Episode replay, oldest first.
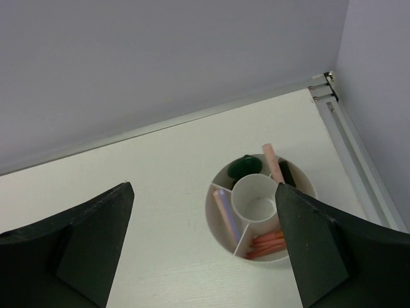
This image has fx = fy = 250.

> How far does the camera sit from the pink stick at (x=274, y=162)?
331 millimetres
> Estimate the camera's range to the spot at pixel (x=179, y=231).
441 millimetres
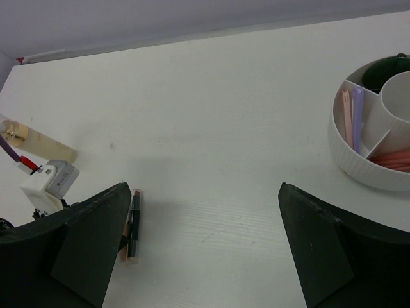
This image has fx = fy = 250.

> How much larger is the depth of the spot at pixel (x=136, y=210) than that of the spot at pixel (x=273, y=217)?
69 millimetres
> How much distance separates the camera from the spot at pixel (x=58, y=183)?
289 millimetres
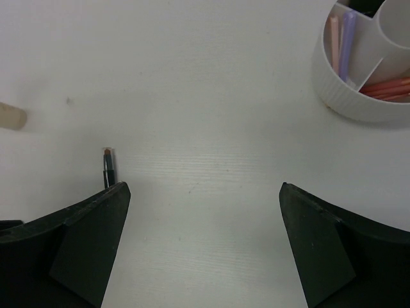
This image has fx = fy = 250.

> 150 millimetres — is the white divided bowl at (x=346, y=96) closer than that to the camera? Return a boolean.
false
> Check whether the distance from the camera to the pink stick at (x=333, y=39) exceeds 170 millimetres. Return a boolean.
true
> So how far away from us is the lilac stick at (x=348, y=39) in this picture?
268 millimetres
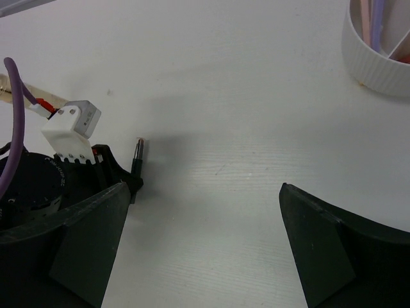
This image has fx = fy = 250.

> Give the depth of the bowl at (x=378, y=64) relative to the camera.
248 millimetres
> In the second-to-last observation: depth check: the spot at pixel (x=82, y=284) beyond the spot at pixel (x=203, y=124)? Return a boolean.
false
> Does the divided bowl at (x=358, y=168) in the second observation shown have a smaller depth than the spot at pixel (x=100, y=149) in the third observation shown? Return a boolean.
true
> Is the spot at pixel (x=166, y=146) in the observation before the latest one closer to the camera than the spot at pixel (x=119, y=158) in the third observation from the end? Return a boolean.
true
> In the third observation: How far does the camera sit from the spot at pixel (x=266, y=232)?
336 millimetres
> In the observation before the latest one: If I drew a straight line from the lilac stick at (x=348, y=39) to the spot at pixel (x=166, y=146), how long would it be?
266 millimetres
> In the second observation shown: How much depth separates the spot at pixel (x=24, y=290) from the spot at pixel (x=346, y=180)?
277 millimetres
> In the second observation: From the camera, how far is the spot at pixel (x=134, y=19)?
573 millimetres
